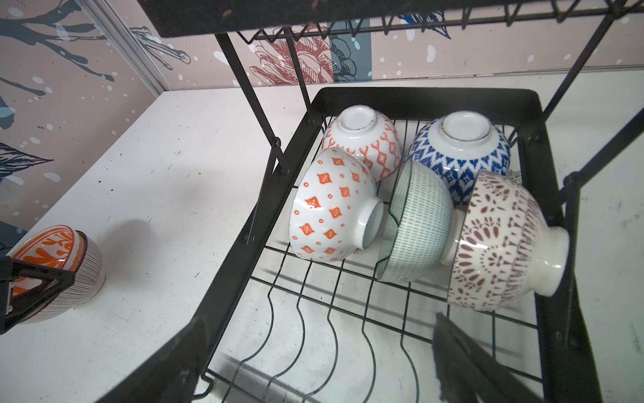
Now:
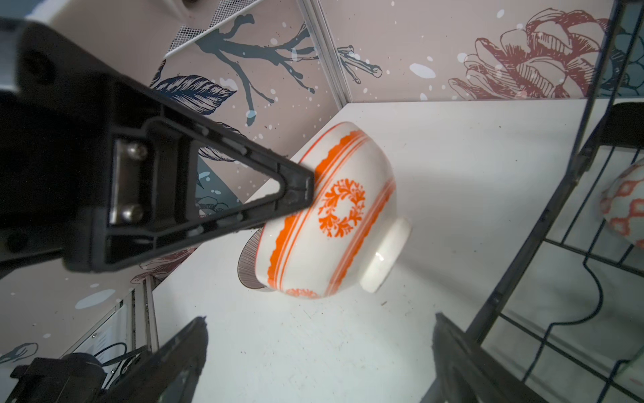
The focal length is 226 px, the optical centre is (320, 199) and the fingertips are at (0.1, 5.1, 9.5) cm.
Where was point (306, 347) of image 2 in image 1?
[124, 348]
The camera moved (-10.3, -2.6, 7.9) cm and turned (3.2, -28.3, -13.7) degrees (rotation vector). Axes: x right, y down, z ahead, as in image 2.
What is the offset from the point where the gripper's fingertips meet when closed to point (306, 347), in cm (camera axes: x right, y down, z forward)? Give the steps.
In image 1: (124, 348)
Lens distortion: small
With the camera's turn undone = (124, 348) rotated by (-3.2, 28.3, 13.7) degrees = (244, 298)
Shift in x = 244 − 306 = -62 px
Pixels from centre = 244 − 320 = -76 px
Depth = (focal length × move right − pixels from centre × move ahead) / shift = (226 × (-10.3) − (-76) × 7.9) / (-62) = (-2327.8 − (-600.4)) / (-62) = -1727.4 / (-62) = 27.9 cm
Right of the camera ≈ -1.7 cm
Down from the camera ≈ 17.0 cm
Offset = (right, down, depth) − fingertips = (-1.7, 17.0, 27.9) − (0.1, 5.1, 9.5) = (-1.8, 11.9, 18.4) cm
Is that point where the fingertips would close? no
